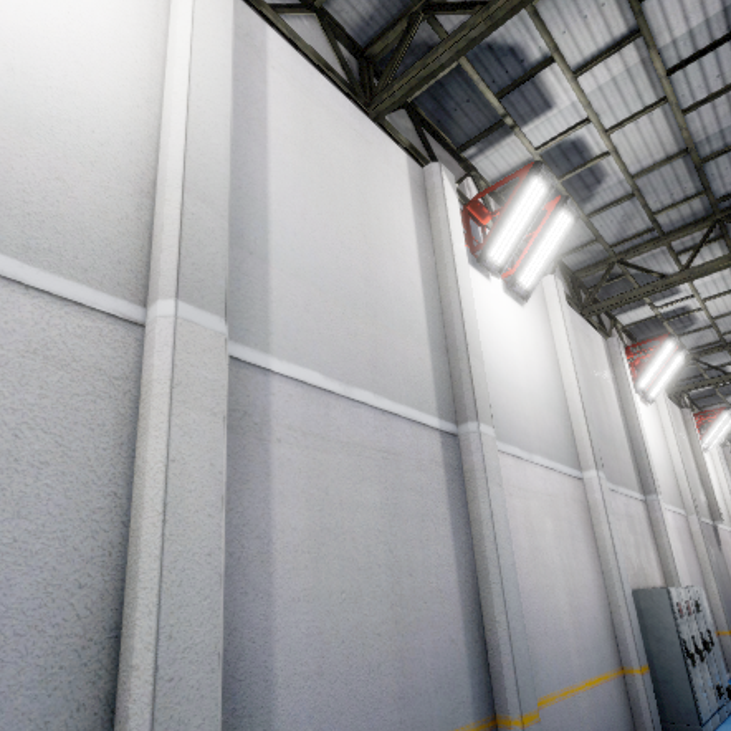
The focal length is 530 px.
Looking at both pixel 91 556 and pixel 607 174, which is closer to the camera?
pixel 91 556

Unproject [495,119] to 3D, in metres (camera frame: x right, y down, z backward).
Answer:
(1.96, -3.77, -8.85)

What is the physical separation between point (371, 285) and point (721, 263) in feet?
28.5

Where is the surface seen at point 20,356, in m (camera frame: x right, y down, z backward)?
(-1.89, -0.05, -2.74)

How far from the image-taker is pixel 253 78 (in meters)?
5.35

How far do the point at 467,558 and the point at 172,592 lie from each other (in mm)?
3694

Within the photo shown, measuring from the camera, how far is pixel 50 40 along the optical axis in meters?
3.59

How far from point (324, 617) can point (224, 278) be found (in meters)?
2.62

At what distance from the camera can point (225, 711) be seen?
2959 millimetres

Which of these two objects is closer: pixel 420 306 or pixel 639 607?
pixel 420 306

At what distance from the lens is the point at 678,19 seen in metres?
7.74

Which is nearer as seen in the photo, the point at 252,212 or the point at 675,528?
the point at 252,212

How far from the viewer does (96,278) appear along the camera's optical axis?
3264 millimetres

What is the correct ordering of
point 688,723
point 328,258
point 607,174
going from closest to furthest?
1. point 328,258
2. point 688,723
3. point 607,174

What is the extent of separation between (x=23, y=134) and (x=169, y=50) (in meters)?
1.75

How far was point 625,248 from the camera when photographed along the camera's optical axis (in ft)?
40.6

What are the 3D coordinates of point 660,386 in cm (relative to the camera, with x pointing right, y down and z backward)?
(777, 64, -1489)

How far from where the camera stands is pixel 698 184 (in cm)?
1071

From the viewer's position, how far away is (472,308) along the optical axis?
7194 millimetres

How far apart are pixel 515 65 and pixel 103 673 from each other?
28.5 ft

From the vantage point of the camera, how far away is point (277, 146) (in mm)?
5287

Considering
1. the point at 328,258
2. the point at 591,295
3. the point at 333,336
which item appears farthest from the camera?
the point at 591,295

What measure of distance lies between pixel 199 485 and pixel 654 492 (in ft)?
38.7
